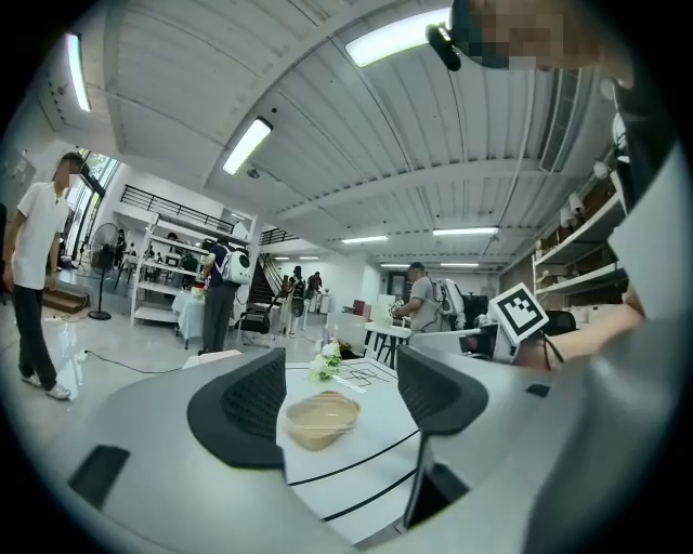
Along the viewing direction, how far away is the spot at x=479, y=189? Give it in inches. 80.8 in
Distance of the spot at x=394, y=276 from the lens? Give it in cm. 529.3 cm
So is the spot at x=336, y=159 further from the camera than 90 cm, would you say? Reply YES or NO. YES
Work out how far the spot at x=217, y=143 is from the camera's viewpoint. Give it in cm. 161.4 cm
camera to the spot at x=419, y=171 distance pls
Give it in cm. 200.8 cm
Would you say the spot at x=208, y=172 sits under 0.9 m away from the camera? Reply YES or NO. NO
